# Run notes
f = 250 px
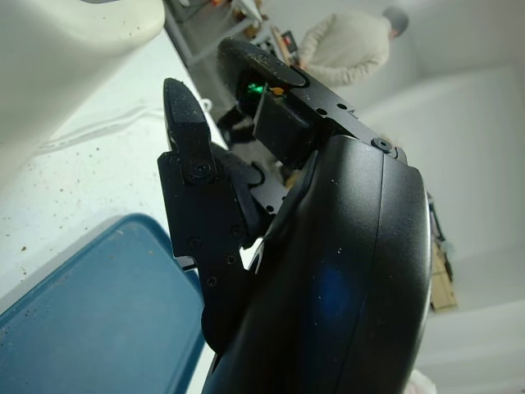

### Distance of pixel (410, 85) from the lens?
2.72 m.

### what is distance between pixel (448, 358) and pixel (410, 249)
3.57 m.

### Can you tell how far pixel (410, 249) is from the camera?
0.06 m.

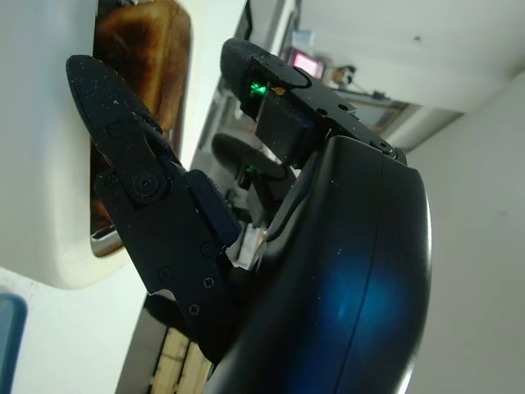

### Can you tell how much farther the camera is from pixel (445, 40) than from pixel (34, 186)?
1.81 m.

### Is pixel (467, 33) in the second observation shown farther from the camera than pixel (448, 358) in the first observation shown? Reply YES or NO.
NO.

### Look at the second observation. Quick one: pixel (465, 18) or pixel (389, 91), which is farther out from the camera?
Pixel (389, 91).

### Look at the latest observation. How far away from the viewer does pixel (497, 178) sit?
1.87 m.

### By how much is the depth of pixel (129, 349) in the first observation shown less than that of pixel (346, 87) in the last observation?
2.44 m.

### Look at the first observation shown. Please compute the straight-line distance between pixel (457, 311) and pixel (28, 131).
3.65 m.

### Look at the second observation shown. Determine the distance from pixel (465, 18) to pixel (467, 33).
0.13 m.

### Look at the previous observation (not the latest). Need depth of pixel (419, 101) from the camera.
2.68 m.

